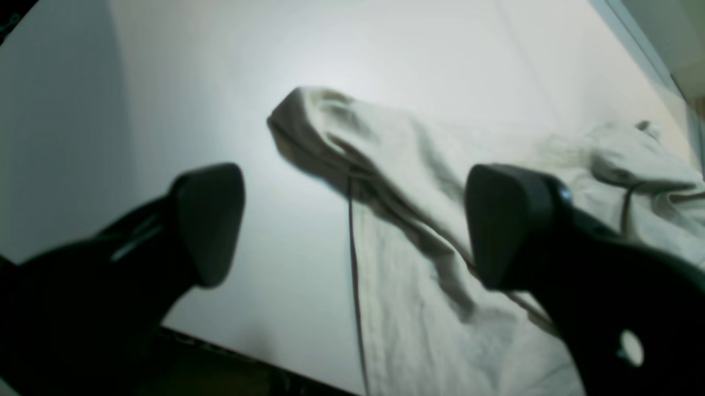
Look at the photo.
<question>What's the camera depth reading for the t-shirt at (308, 126)?</question>
<answer>22.9 centimeters</answer>
<question>What's the camera depth reading for point (77, 18)?</question>
<answer>19.7 centimeters</answer>
<question>distance camera point (228, 180)</question>
<answer>8.6 centimeters</answer>
<question>Is the gap between the camera and point (506, 336) smaller than 70 centimeters?</question>
<answer>yes</answer>
<question>How much distance separates the camera from point (296, 211)?</question>
<answer>23.3 centimeters</answer>
